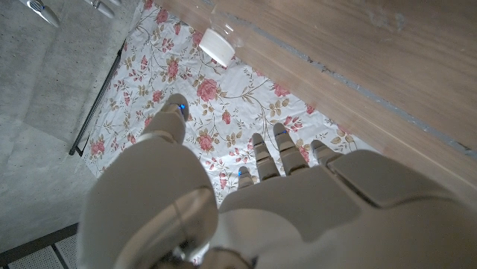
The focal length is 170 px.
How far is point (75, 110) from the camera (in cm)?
85.0
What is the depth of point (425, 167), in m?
0.319
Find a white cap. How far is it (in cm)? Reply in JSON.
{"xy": [217, 45], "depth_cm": 17.0}
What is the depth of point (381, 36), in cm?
13.5
